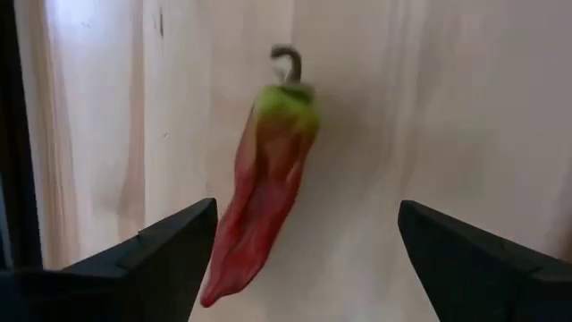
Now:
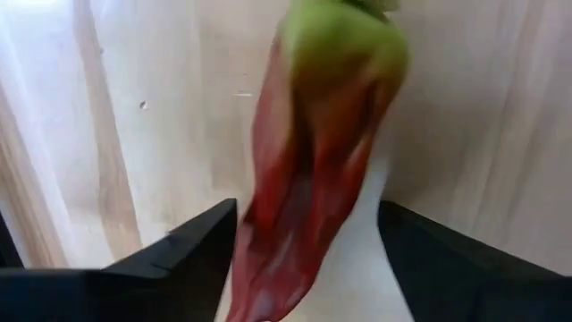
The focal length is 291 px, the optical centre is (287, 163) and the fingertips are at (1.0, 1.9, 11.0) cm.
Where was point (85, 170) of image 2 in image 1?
[113, 177]
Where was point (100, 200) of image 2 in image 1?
[120, 199]
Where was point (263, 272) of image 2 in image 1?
[232, 251]
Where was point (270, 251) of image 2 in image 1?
[238, 236]
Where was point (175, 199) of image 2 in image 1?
[176, 201]
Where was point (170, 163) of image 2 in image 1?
[177, 175]
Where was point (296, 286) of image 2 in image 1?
[253, 263]
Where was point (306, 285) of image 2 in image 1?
[260, 263]
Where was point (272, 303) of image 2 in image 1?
[236, 276]
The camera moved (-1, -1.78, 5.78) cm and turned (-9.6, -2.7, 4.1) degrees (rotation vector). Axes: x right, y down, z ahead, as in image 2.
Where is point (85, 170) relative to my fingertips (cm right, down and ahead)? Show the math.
In image 1: (113, 177)
Lens distortion: small
Corrected for the turn = (113, 177) rotated by (9.6, 2.7, -4.1) degrees = (130, 140)
Disparity in x = 130 − 85 = 45 px
Pixels from centre = 130 − 287 = -157 px
Depth = (focal length × move right − pixels from centre × move ahead) ÷ disparity = (291 × (-1) − (-157) × 5.78) ÷ 45 = (-291 − (-907.46)) ÷ 45 = 616.46 ÷ 45 = 13.7 cm
Right of the camera ≈ -9.7 cm
Down from the camera ≈ 0.3 cm
Offset = (right, down, depth) − fingertips = (-9.7, 0.3, 13.7) − (1.0, 1.9, 11.0) = (-10.7, -1.6, 2.7) cm
Would the fingertips close on that exact spot? no
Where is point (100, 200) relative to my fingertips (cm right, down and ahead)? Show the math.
In image 1: (120, 199)
Lens distortion: small
Corrected for the turn = (120, 199) rotated by (9.6, 2.7, -4.1) degrees = (140, 161)
Disparity in x = 140 − 100 = 40 px
Pixels from centre = 140 − 287 = -147 px
Depth = (focal length × move right − pixels from centre × move ahead) ÷ disparity = (291 × (-1) − (-147) × 5.78) ÷ 40 = (-291 − (-849.66)) ÷ 40 = 558.66 ÷ 40 = 14.0 cm
Right of the camera = (x − centre x) × depth ÷ focal length = (100 − 287) × 14.0 ÷ 291 = -9.0 cm
Down from the camera = (y − centre y) × depth ÷ focal length = (200 − 163) × 14.0 ÷ 291 = 1.8 cm
Offset = (right, down, depth) − fingertips = (-9.0, 1.8, 14.0) − (1.0, 1.9, 11.0) = (-10.0, -0.1, 3.0) cm
Would the fingertips close on that exact spot? no
